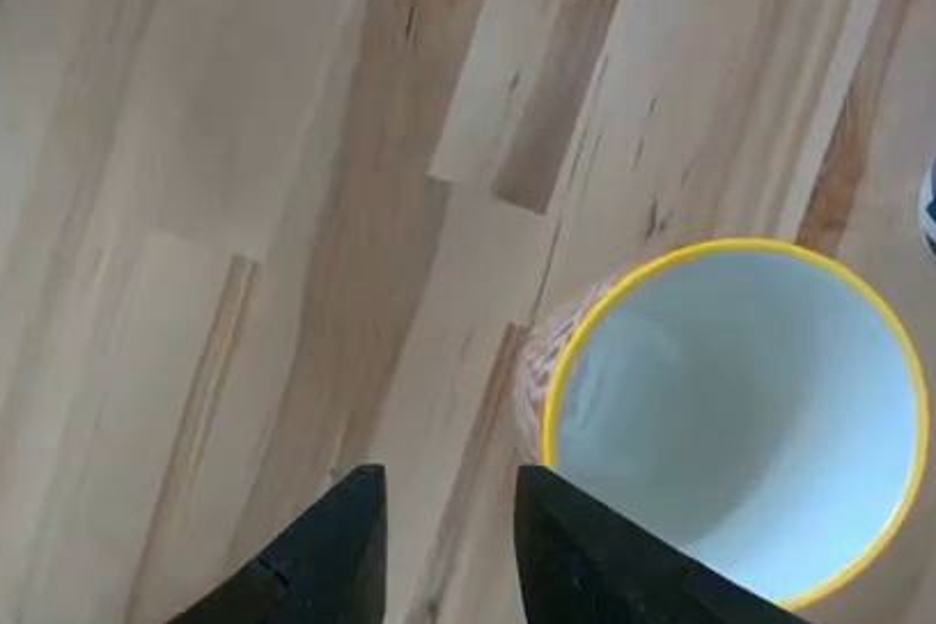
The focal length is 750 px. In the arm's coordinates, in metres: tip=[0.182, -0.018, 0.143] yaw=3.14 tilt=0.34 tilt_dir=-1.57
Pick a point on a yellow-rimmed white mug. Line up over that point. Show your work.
Yellow-rimmed white mug: pixel (721, 391)
Spot straight below the gripper: (424, 420)
Gap right in the image ≈ 0.107 m
Gap up in the image ≈ 0.009 m
Image right, in the arm's axes = (cos(yaw), sin(yaw)) = (cos(3.14), sin(3.14)) = (-1.000, 0.002)
Image up, in the arm's axes = (-sin(yaw), cos(yaw)) = (-0.002, -1.000)
Move = gap right * image right + gap up * image up = 0.107 * (-1.000, 0.002) + 0.009 * (-0.002, -1.000) = (-0.107, -0.009) m
Goal = tip + move = (0.182, -0.018) + (-0.107, -0.009) = (0.075, -0.027) m
Distance to move = sqrt((-0.107)^2 + (-0.009)^2) = 0.107 m
Already lined up (within 0.02 m)? 0.107 >= 0.02, so no
